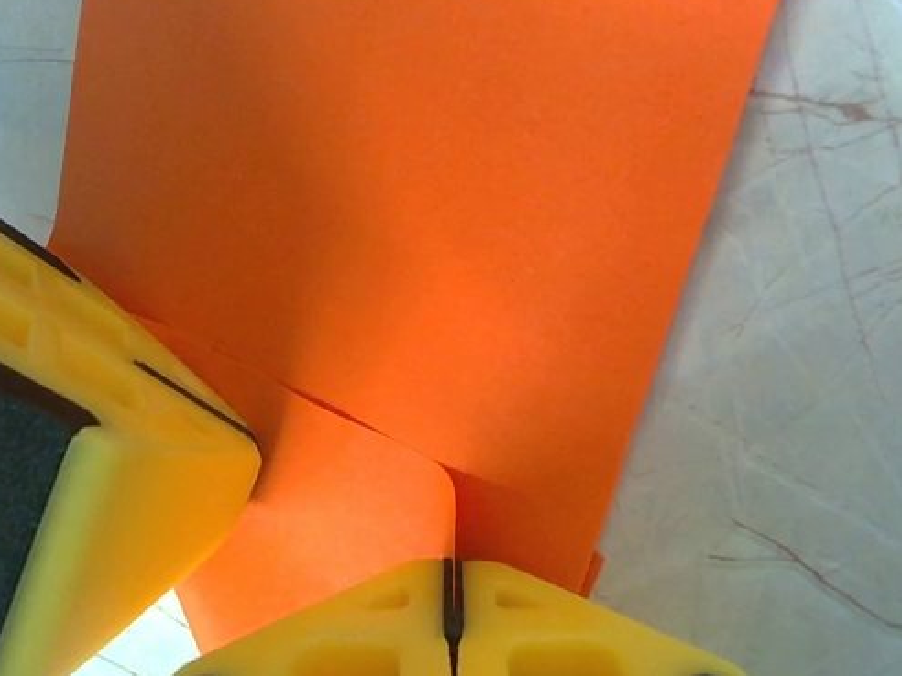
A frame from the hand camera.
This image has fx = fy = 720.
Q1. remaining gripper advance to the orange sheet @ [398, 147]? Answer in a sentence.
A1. Along the tool axis, the orange sheet @ [398, 147] sits beyond the tool tip by 0.022m.

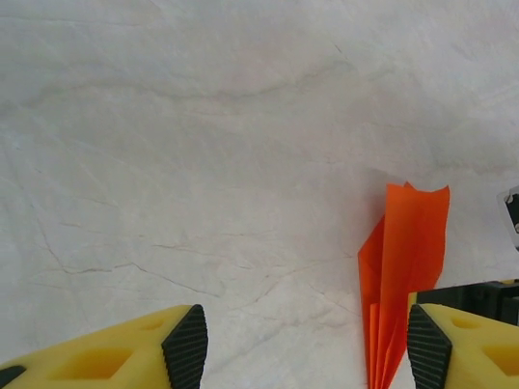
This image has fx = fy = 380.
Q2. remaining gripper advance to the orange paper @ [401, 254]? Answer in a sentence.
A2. Along the tool axis, the orange paper @ [401, 254] sits beyond the tool tip by 0.202m.

